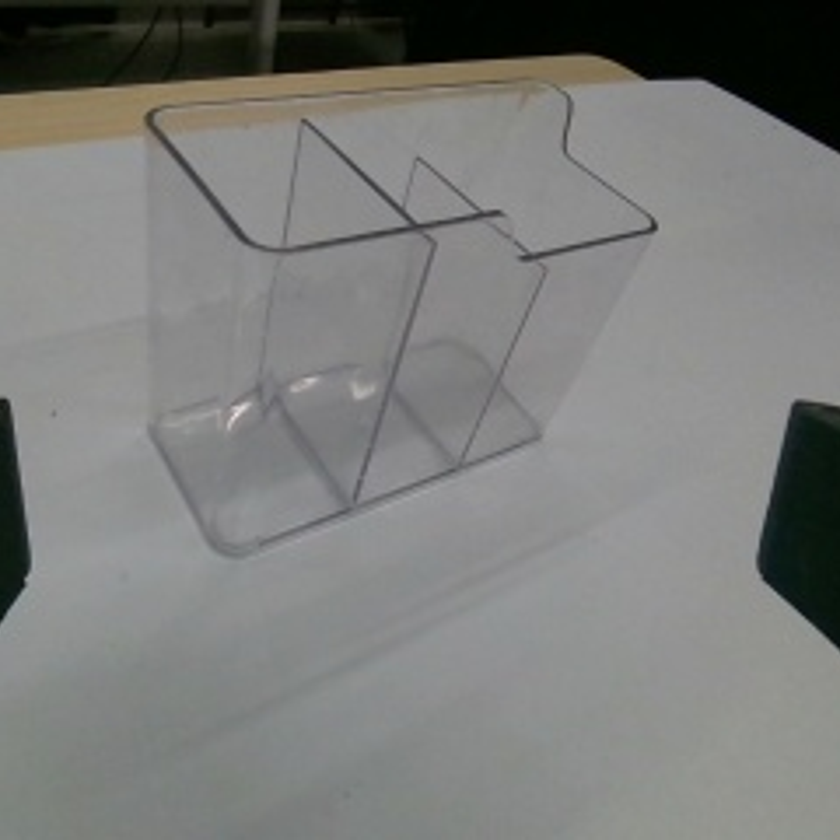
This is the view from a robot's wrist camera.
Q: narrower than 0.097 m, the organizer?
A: no
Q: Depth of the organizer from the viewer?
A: 0.15 m
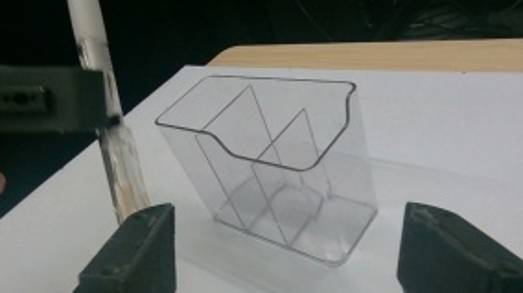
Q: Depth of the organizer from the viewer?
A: 0.23 m
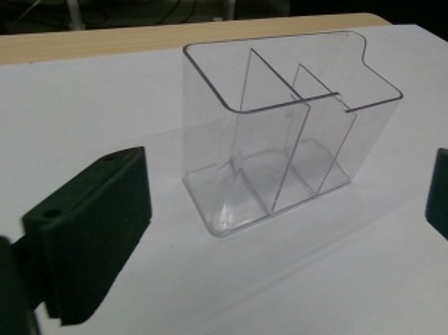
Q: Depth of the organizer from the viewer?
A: 0.15 m
